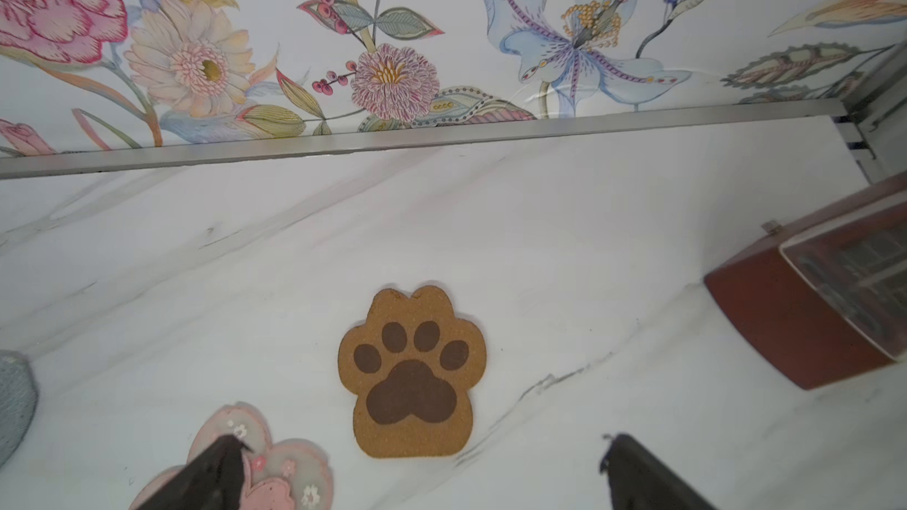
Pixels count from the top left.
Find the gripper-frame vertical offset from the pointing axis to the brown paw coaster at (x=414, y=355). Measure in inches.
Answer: Down: 5 inches.
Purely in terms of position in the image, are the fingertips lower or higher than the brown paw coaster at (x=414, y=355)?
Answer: Lower.
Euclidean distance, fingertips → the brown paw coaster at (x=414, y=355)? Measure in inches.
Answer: 8 inches.
